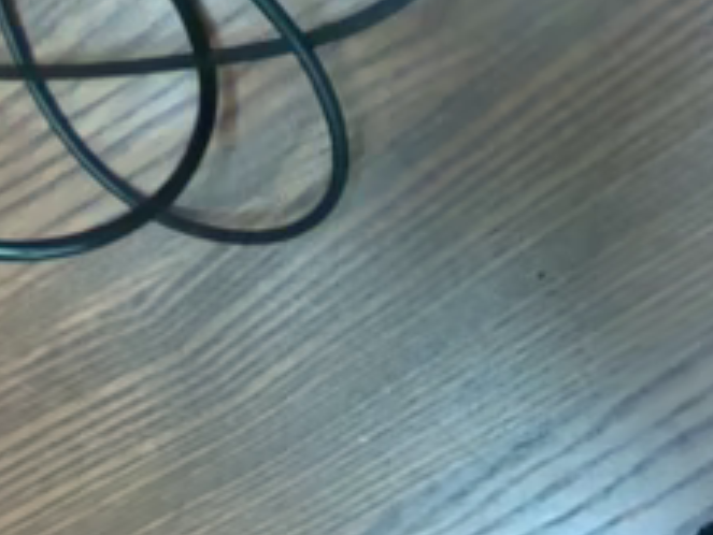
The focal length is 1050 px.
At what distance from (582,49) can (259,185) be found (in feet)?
0.288

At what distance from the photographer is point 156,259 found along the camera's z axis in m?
0.287

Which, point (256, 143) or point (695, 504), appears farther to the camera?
point (695, 504)

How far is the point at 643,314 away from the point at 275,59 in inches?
4.53

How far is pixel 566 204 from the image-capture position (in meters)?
0.279

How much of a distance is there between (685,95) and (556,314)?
0.209 ft

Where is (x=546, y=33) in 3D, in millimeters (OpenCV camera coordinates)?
(46, -58, 266)

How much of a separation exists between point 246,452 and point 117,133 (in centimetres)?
9.8

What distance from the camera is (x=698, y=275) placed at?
0.283 meters

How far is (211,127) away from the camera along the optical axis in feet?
0.824

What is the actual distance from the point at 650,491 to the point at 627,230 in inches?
2.86

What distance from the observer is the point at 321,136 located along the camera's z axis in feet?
0.905

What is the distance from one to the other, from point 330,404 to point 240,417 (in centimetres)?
2.6

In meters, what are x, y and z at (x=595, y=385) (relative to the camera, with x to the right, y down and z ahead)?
(0.061, 0.030, 0.293)

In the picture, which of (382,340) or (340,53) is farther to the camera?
(382,340)

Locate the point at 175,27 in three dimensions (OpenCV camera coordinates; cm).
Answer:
(-4.8, -6.3, 26.8)

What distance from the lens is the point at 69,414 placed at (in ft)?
0.992

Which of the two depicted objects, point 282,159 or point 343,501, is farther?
point 343,501

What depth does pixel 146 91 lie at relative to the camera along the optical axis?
273mm

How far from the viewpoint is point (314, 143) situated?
276 millimetres

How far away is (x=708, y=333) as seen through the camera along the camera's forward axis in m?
0.287
